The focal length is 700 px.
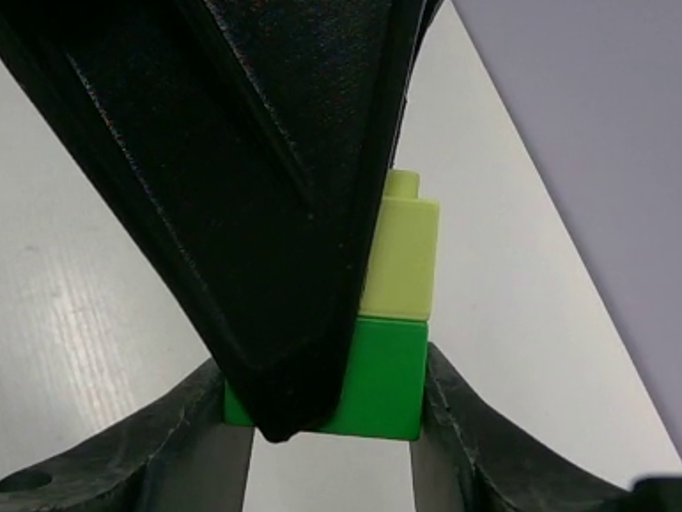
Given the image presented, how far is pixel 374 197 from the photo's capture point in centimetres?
9.6

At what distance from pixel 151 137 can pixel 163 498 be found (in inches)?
1.80

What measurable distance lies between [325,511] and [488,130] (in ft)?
1.20

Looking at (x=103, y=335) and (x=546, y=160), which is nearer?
(x=103, y=335)

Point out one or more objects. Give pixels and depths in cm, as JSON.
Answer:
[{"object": "pale yellow brick", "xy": [406, 256], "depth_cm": 11.2}]

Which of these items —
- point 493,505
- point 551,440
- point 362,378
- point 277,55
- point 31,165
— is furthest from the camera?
point 551,440

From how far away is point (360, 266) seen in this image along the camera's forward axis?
9.7cm

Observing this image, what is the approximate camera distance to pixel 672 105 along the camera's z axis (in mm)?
517

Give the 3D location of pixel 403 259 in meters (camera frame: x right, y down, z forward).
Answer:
(0.010, 0.001, 0.112)

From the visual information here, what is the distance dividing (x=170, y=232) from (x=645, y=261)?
54.0 centimetres

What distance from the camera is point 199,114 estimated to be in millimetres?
92

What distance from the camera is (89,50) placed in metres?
0.09

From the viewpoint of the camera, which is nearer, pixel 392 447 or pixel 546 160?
pixel 392 447

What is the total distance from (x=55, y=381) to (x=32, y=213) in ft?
0.36

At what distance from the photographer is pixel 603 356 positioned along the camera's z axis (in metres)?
0.56

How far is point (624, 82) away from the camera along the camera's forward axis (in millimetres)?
551

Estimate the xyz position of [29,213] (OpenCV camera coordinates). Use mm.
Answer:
(-195, -27, 438)

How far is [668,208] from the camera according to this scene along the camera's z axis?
1.753 feet
